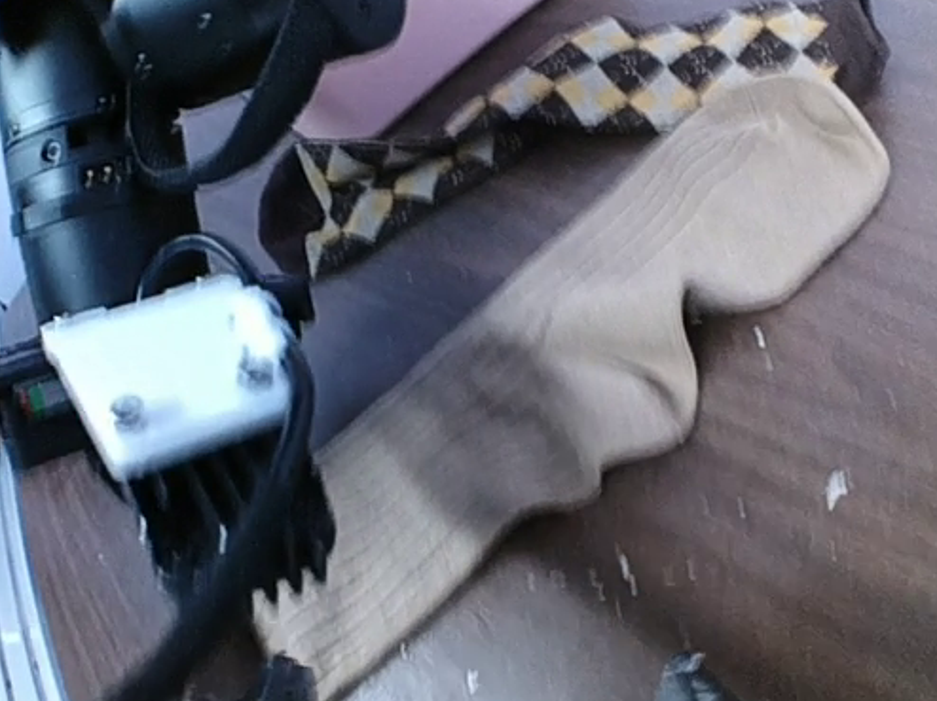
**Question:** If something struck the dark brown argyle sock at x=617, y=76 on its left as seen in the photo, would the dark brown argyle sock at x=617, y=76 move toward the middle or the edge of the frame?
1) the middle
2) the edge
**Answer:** 2

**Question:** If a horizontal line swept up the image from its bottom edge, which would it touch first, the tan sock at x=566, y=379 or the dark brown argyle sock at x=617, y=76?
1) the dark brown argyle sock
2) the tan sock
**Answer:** 2

